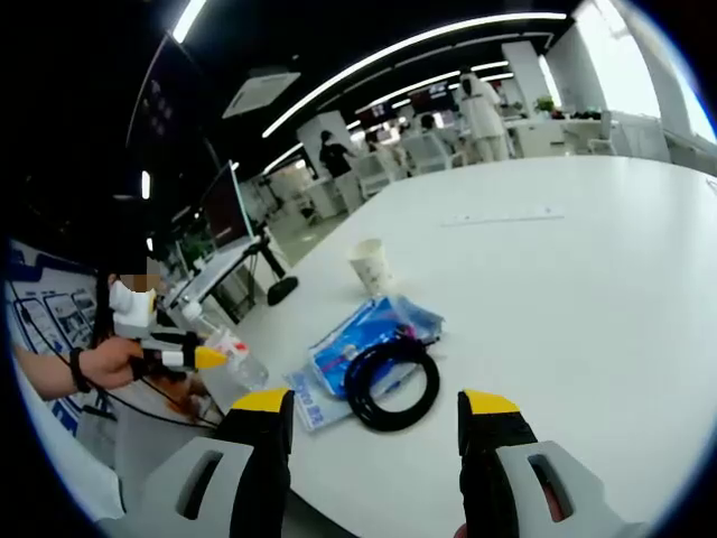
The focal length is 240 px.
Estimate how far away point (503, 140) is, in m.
2.01
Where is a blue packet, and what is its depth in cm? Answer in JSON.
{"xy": [384, 318], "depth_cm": 30.7}
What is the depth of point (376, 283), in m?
0.40
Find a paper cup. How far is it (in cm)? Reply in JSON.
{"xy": [376, 266], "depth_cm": 38.1}
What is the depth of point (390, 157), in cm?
260.8
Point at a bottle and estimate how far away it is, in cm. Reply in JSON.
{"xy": [244, 369], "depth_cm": 31.1}
